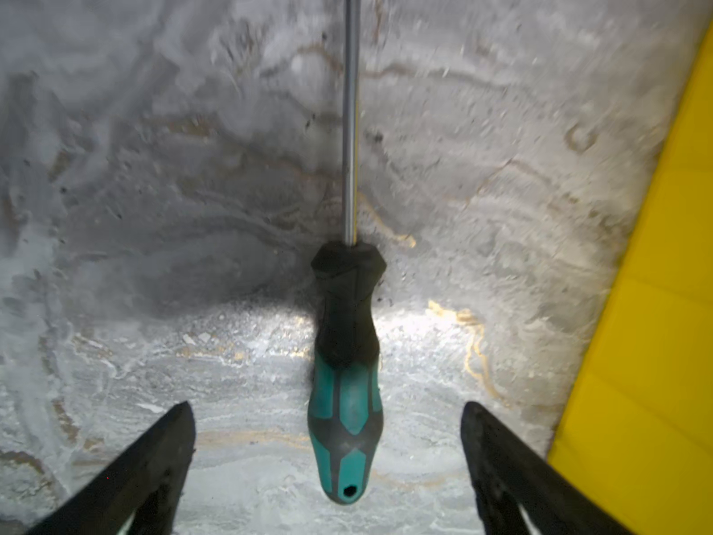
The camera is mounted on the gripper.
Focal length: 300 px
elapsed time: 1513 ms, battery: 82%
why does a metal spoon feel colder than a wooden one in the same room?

metal conducts heat away from your hand faster than wood does.

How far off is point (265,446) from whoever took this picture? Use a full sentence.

From where the picture was taken, point (265,446) is about 15.1 centimetres away.

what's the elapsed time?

the elapsed time is 1513 ms.

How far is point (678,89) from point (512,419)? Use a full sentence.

The actual distance between point (678,89) and point (512,419) is close to 16.0 centimetres.

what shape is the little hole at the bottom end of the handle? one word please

round

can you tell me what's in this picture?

a screwdriver with a teal and black handle lies on a grey marbled surface, with something yellow along the right side and two dark gripper fingers at the bottom.

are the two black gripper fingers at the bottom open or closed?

they're open, with a wide gap between them.

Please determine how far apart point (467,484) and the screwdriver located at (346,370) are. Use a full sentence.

The actual distance between point (467,484) and the screwdriver located at (346,370) is close to 11.8 centimetres.

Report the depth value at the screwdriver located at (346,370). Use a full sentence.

The camera sees the screwdriver located at (346,370) at a depth of 11.4 centimetres.

